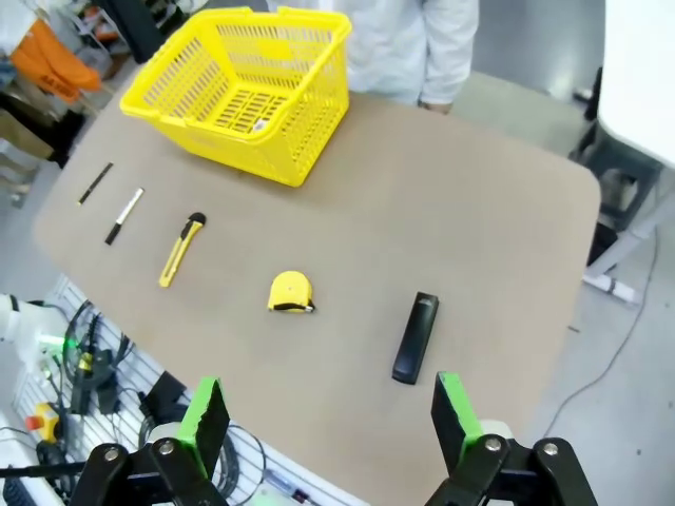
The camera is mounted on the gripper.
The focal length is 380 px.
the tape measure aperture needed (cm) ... 6.3
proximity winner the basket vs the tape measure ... tape measure
